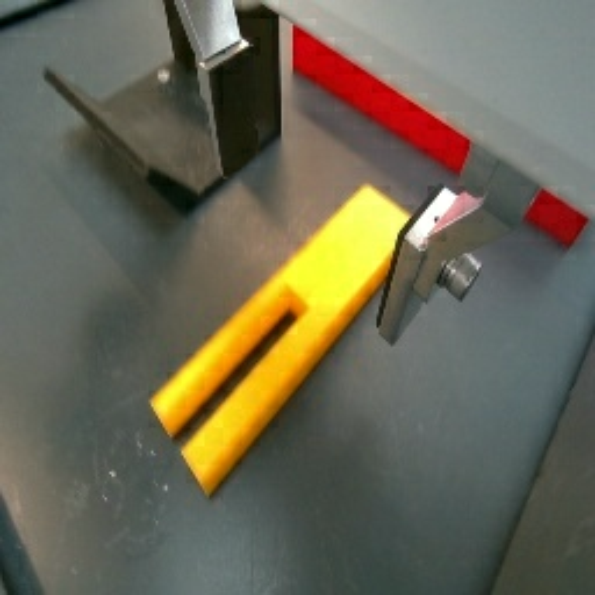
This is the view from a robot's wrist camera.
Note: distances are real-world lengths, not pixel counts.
[INFO] line length pixel (345, 338) to pixel (54, 500): 13.9 centimetres
[INFO] pixel (187, 349) depth from viewpoint: 18.2 centimetres
[INFO] distance from camera to pixel (461, 466): 15.4 centimetres
[INFO] pixel (73, 503) distance from viewpoint: 14.8 centimetres
[INFO] pixel (345, 338) vs pixel (84, 512) farther: pixel (345, 338)
[INFO] distance pixel (84, 512) to pixel (461, 466): 15.8 centimetres
[INFO] pixel (54, 500) distance from lens: 14.9 centimetres
[INFO] camera depth of pixel (391, 405): 16.7 centimetres
